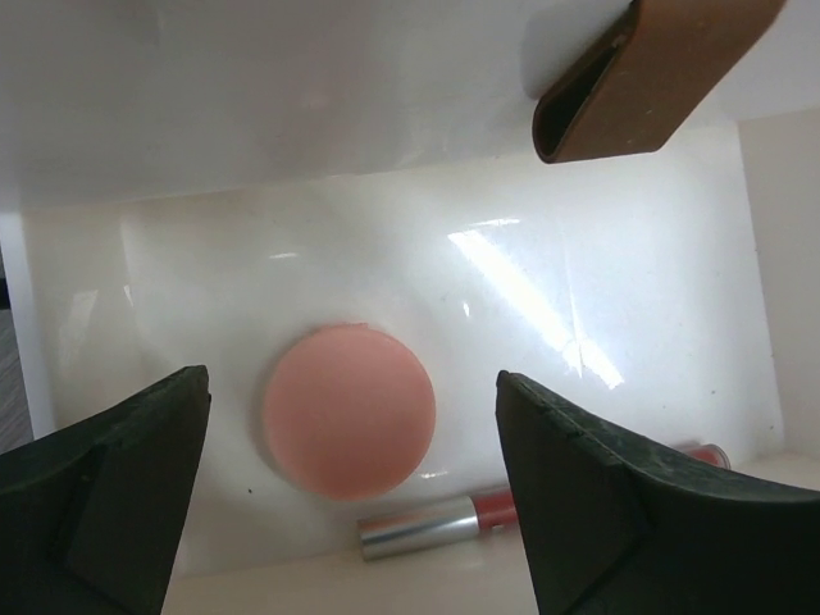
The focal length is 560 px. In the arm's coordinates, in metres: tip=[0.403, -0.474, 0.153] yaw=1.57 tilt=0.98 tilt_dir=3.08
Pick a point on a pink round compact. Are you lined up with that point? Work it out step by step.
Pink round compact: pixel (350, 397)
Spot straight below the gripper: (343, 376)
Offset right in the image ~ 0.002 m
Offset up in the image ~ -0.007 m
Image right, in the arm's axes = (cos(yaw), sin(yaw)) = (cos(1.57), sin(1.57)) = (0.001, 1.000)
Image up, in the arm's axes = (-sin(yaw), cos(yaw)) = (-1.000, 0.001)
Move = offset right * image right + offset up * image up = 0.002 * (0.001, 1.000) + (-0.007) * (-1.000, 0.001) = (0.007, 0.002) m
Target = tip + move = (0.403, -0.474) + (0.007, 0.002) = (0.410, -0.472) m
Length of the move = sqrt(0.007**2 + 0.002**2) = 0.007 m
Lined up (within 0.02 m)? 0.007 < 0.02, so yes
